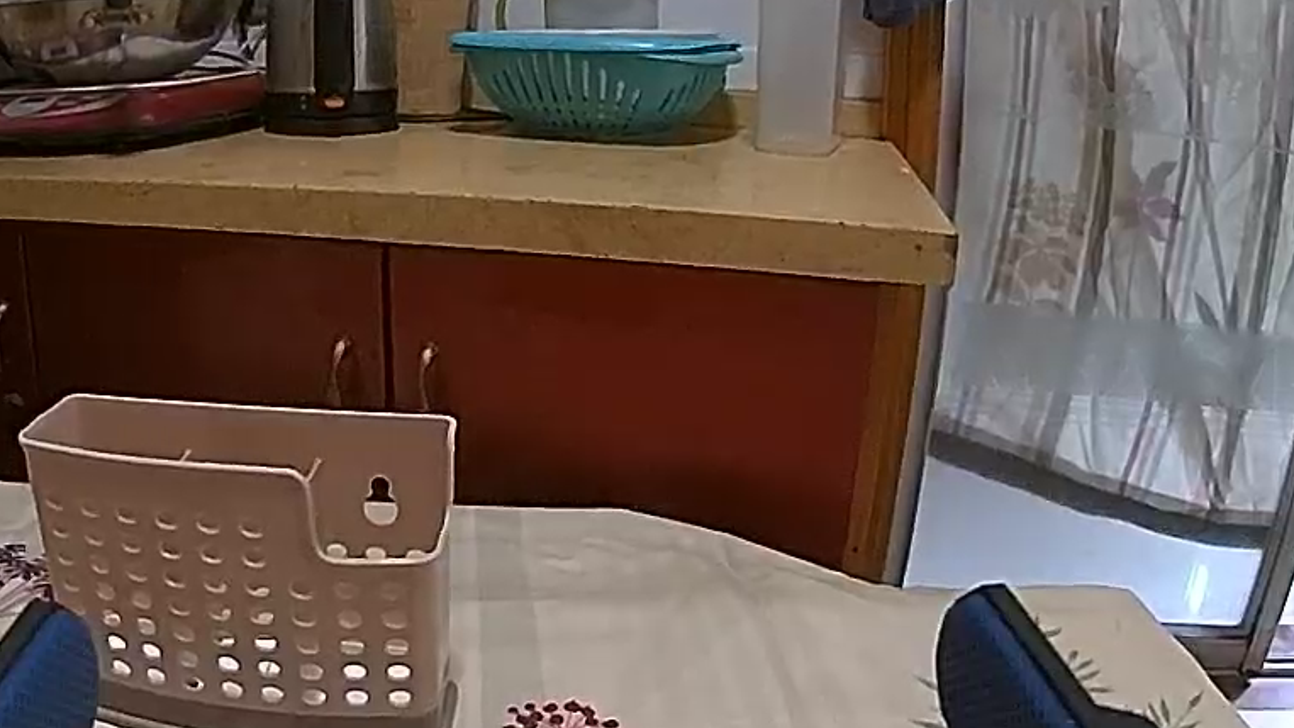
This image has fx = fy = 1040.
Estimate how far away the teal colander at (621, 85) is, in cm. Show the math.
Real span ~ 25.3 cm
Endpoints: (478, 83), (722, 87)
Apparent span = sqrt((722 - 478)**2 + (87 - 83)**2) = 244 px
Distance = focal length * real span / apparent span = 1040 * 25.3 / 244 = 107.8 cm
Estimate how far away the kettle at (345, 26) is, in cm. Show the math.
Real span ~ 14.0 cm
Endpoints: (267, 26), (396, 26)
Apparent span = 396 - 267 = 129 px
Distance = focal length * real span / apparent span = 1040 * 14.0 / 129 = 112.9 cm
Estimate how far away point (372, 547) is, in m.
0.469
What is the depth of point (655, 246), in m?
0.705
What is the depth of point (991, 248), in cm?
136.5
